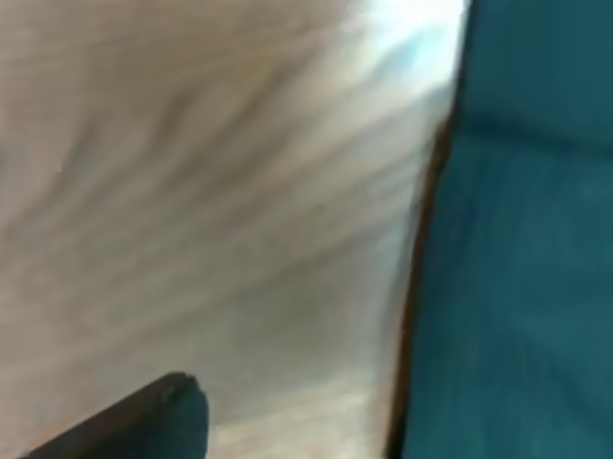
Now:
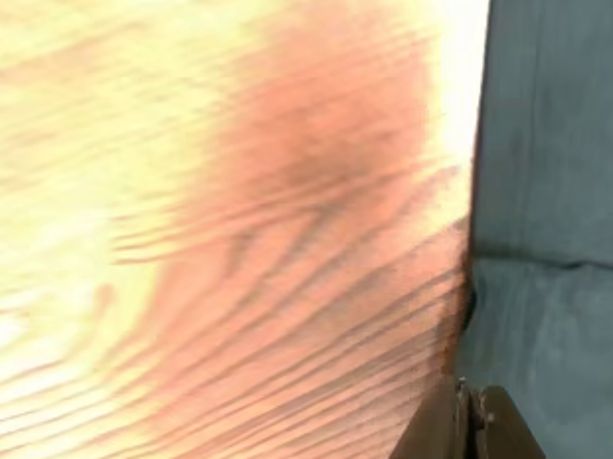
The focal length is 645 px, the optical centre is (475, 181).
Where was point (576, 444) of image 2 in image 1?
[552, 337]
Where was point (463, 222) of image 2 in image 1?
[444, 85]
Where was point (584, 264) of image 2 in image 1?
[579, 144]
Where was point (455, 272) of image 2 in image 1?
[438, 147]
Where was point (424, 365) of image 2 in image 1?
[396, 251]
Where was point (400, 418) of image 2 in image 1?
[366, 310]
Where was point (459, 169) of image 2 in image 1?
[451, 27]
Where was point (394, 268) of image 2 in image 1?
[368, 140]
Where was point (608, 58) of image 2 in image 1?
out of view
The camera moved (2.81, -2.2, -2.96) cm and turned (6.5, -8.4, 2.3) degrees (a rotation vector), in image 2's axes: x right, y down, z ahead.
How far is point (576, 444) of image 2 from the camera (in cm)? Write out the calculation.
Match in image 1: (552, 337)
Lens distortion: small
Corrected for the turn = (552, 337) rotated by (-6.5, 8.4, -2.3) degrees = (663, 418)
Shift in x = 663 - 576 = 87 px
Pixels from centre = 663 - 475 = 188 px
Depth = (focal length * move right - pixels from centre * move ahead) / shift = (645 * 2.81 - 188 * (-2.96)) / 87 = (1812.45 - (-556.48)) / 87 = 2368.93 / 87 = 27.2 cm
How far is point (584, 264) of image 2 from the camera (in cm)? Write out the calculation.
Match in image 1: (579, 144)
Lens distortion: small
Corrected for the turn = (579, 144) rotated by (-6.5, 8.4, -2.3) degrees = (679, 211)
Shift in x = 679 - 584 = 95 px
Pixels from centre = 679 - 475 = 204 px
Depth = (focal length * move right - pixels from centre * move ahead) / shift = (645 * 2.81 - 204 * (-2.96)) / 95 = (1812.45 - (-603.84)) / 95 = 2416.29 / 95 = 25.4 cm
